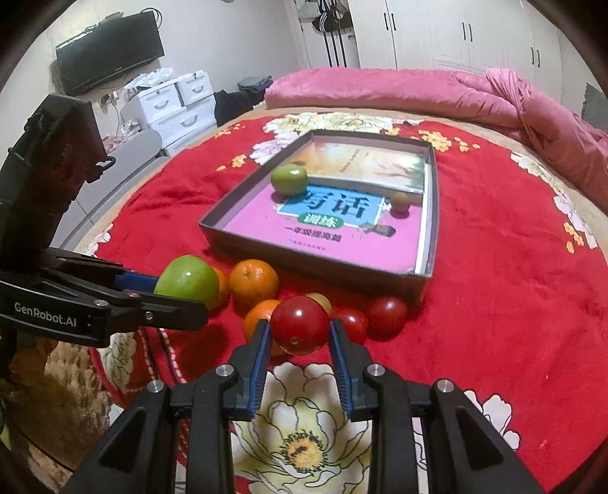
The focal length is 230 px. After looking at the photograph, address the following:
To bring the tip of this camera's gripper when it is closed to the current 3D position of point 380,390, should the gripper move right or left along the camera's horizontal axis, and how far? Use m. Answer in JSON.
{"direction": "right", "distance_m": 0.026}

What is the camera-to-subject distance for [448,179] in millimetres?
267

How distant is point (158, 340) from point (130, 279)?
3.04 inches

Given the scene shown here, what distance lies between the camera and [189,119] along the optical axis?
1.174 m

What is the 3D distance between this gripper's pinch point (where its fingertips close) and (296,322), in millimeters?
25

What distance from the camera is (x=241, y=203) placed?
0.929 ft

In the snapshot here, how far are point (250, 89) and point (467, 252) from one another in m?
2.380

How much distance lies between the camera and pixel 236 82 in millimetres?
1775

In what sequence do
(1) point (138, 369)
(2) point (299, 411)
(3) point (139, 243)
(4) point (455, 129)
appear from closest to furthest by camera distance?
(2) point (299, 411) → (1) point (138, 369) → (3) point (139, 243) → (4) point (455, 129)

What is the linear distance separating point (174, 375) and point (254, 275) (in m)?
0.113

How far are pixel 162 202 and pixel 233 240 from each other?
0.265m

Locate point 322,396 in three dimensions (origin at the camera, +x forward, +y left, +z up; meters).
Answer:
(0.138, -0.014, -0.087)

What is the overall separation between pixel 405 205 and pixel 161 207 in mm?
394

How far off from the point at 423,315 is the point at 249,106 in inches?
73.50

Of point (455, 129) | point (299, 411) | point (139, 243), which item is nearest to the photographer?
point (299, 411)

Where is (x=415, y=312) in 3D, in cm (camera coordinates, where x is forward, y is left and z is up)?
(16.1, -8.7, -3.6)

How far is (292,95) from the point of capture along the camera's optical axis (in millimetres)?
678

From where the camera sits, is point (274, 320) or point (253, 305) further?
point (253, 305)

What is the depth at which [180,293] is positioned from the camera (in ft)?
0.425

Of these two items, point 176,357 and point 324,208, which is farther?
point 324,208

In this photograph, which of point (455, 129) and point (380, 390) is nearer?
point (380, 390)

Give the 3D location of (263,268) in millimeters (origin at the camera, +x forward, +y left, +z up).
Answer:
(190, 31, -2)

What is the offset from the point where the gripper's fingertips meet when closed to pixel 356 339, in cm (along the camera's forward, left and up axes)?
(2.3, -3.7, -1.4)

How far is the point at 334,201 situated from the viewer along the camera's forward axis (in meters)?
0.267

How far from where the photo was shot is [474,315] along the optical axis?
143 millimetres

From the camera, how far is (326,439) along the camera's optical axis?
0.116 meters

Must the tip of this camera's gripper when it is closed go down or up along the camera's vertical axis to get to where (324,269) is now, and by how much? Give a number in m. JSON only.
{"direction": "up", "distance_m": 0.033}
